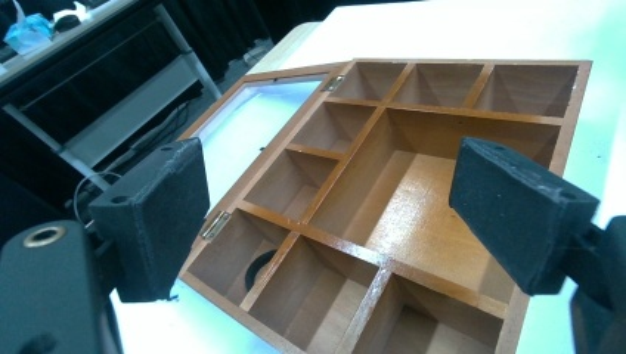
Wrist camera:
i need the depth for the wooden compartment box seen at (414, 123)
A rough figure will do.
around 26 cm
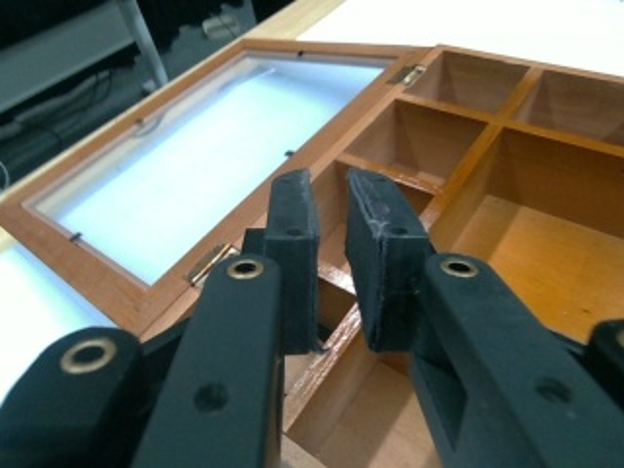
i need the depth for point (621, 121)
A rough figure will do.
around 24 cm
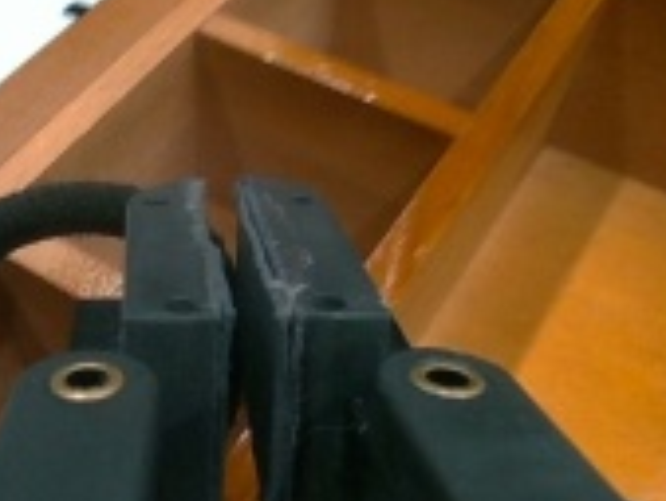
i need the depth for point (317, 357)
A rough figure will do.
around 8 cm
